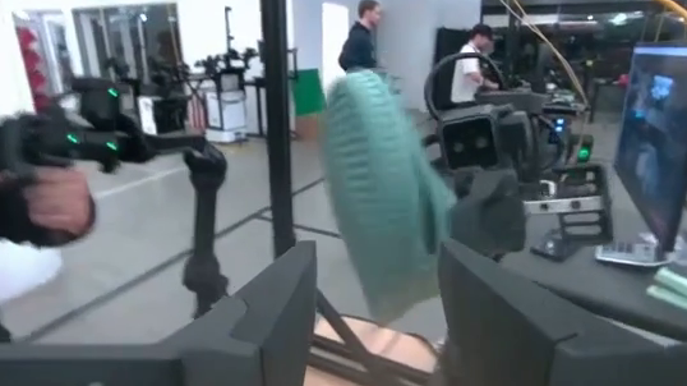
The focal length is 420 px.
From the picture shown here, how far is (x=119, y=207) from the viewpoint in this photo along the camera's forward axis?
403.5cm

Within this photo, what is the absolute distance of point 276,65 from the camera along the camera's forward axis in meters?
0.646

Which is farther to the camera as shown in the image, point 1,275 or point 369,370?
point 1,275

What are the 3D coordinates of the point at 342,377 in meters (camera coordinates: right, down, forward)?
(-0.001, 0.386, 0.874)

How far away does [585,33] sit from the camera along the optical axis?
172.59 inches

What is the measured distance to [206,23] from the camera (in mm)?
4759

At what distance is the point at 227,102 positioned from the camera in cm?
485.1

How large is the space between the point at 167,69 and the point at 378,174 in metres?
5.085

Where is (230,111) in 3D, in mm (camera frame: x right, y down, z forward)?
(-1338, -962, 4882)

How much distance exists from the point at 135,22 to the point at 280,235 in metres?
4.733

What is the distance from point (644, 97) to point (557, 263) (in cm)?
47.7

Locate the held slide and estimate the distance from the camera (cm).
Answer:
(379, 193), 23.6 cm

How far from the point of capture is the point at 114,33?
14.596ft

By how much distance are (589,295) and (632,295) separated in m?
0.093

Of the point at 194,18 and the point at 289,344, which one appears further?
the point at 194,18

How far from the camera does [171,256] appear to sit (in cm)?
311.2

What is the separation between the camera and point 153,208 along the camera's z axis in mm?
4003
